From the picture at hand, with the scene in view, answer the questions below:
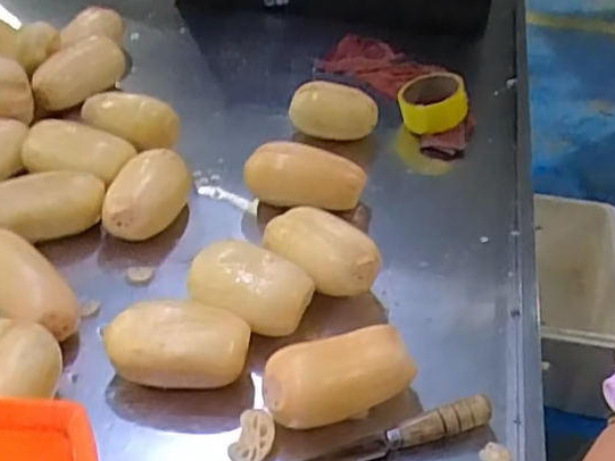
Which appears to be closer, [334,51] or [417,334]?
[417,334]

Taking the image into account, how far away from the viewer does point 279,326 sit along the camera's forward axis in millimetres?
688

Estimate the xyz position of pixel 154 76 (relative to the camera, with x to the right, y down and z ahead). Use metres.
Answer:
(-0.239, -0.241, 1.128)

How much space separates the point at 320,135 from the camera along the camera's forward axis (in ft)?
3.200

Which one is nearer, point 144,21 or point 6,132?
point 6,132

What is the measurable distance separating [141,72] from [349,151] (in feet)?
1.213

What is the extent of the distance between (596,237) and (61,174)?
4.680 feet

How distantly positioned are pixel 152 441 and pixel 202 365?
0.092 m

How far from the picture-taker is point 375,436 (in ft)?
2.046

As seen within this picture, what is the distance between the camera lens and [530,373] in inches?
26.28

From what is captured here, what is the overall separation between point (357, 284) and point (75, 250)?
33.5 centimetres

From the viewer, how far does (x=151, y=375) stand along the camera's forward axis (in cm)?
62.9

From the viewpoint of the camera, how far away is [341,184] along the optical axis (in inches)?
34.27

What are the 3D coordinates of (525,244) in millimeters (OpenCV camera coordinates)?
(265, 17, 845)

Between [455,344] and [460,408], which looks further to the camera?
[455,344]

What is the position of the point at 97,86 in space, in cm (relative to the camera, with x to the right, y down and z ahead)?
(-30.5, -21.0, 105.7)

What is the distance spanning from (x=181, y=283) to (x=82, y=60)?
38.6 centimetres

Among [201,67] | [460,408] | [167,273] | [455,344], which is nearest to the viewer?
[460,408]

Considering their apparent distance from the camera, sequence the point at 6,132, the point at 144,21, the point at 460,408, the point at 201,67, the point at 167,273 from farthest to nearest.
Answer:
1. the point at 144,21
2. the point at 201,67
3. the point at 6,132
4. the point at 167,273
5. the point at 460,408

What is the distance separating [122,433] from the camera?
2.111ft

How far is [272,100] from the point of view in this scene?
1.193 m

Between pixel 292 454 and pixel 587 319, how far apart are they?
140.7 centimetres

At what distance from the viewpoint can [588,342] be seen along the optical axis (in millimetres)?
1488
